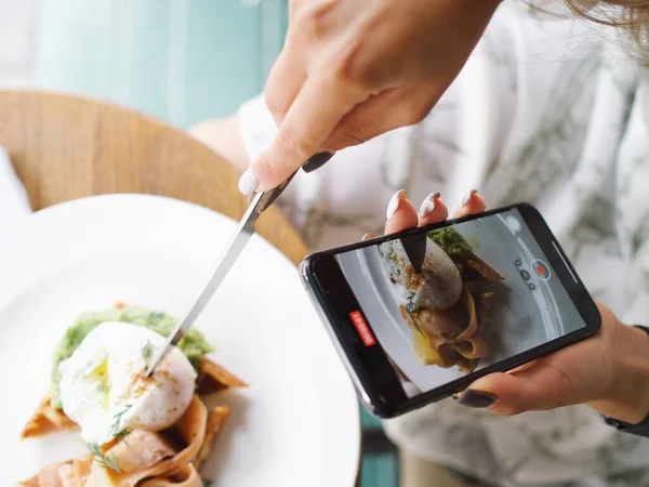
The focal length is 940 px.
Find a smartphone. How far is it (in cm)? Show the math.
Location: (447, 305)
Endpoints: (328, 327), (581, 281)
Apparent span = √((581 - 328)² + (327 - 281)²) = 257 px
True span ≈ 12.6 cm
Depth = focal length × true span / apparent span = 940 × 12.6 / 257 = 46.1 cm
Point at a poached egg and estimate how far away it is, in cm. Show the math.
Location: (123, 383)
Endpoints: (61, 390), (196, 376)
Apparent span = √((196 - 61)² + (390 - 376)²) = 136 px
True span ≈ 7.2 cm
Depth = focal length × true span / apparent span = 940 × 7.2 / 136 = 49.8 cm
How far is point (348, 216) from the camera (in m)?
0.576
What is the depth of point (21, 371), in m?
0.508
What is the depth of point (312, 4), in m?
0.394
